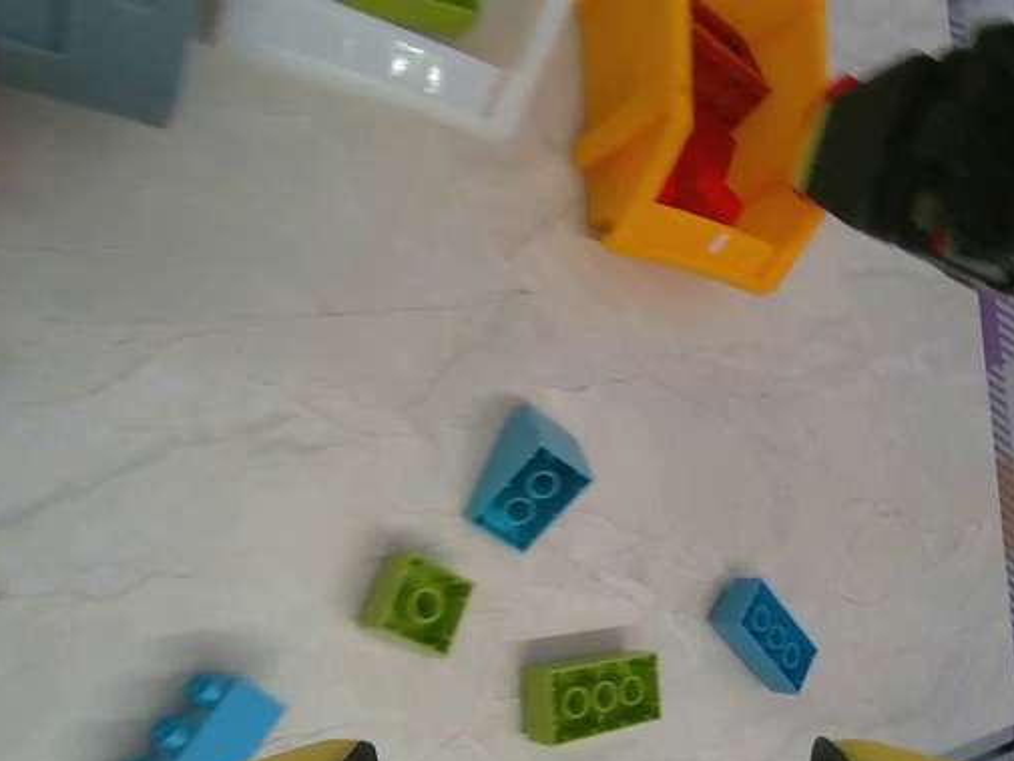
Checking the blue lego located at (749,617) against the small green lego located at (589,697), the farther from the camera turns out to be the blue lego.
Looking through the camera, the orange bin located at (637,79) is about 367 millimeters away.
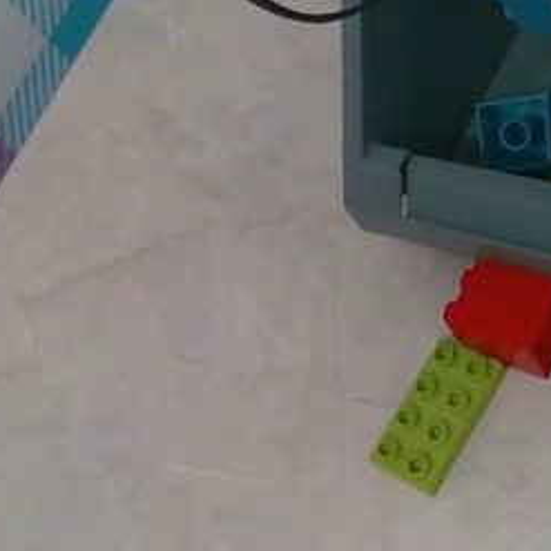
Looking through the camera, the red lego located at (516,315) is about 349 millimeters away.
